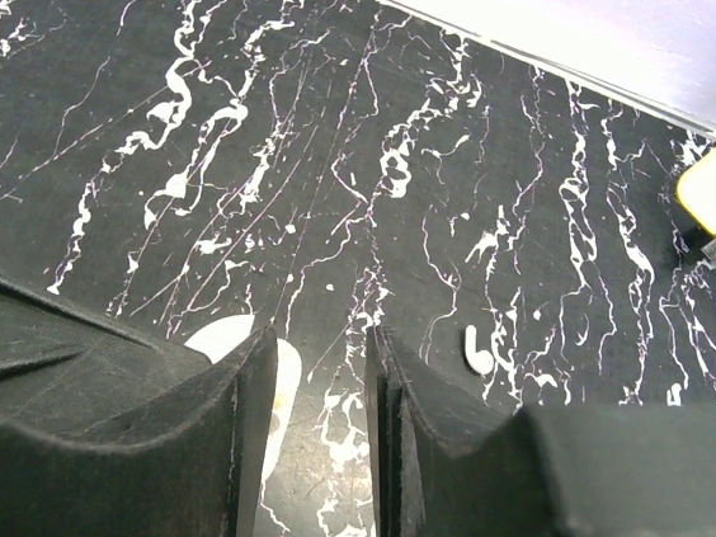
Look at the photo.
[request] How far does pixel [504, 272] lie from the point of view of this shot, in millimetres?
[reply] Somewhere near 374 mm.
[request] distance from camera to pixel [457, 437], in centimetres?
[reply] It's about 6.3 cm away.
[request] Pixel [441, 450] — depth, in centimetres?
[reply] Pixel [441, 450] sits about 6.0 cm away.
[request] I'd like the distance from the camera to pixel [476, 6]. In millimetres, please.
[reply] 471 mm from the camera.
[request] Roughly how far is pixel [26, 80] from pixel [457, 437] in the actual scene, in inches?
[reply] That's roughly 15.2 in.
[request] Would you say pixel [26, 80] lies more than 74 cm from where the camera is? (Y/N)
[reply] N
